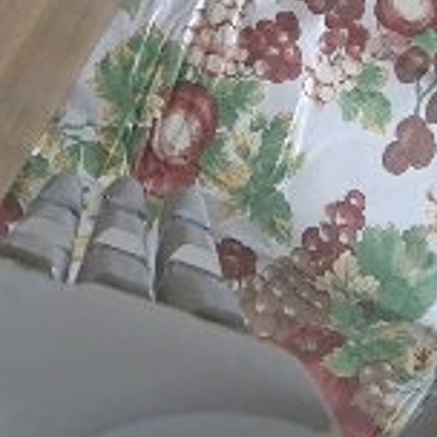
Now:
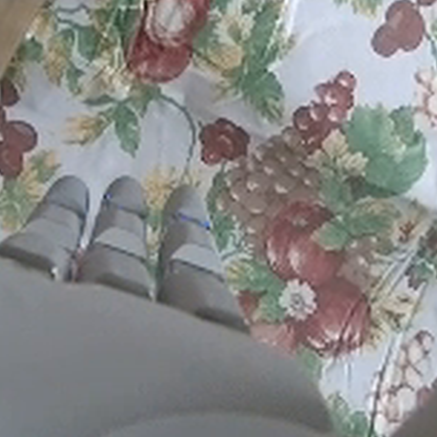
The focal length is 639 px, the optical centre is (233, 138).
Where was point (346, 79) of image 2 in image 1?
[356, 198]
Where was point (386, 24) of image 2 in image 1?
[396, 141]
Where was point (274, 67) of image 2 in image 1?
[283, 186]
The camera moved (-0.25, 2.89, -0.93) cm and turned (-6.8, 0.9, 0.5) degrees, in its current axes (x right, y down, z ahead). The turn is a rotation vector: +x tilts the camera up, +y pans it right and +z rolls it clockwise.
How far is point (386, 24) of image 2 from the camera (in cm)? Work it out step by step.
Match in image 1: (396, 141)
Lens distortion: small, but non-square pixels can throw off triangulation
Estimated depth ≈ 56.8 cm
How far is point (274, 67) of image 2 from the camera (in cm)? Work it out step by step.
Match in image 1: (283, 186)
Lens distortion: small, but non-square pixels can throw off triangulation
Estimated depth ≈ 53.7 cm
